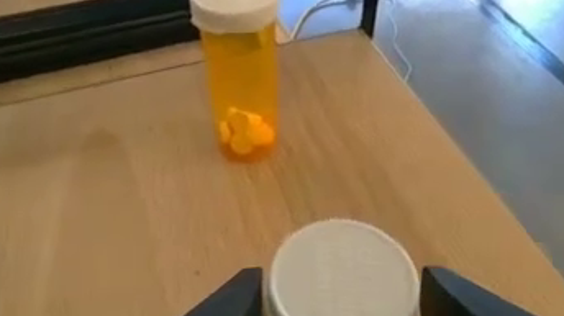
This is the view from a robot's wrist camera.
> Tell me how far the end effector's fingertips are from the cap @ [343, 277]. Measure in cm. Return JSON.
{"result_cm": 1.8}
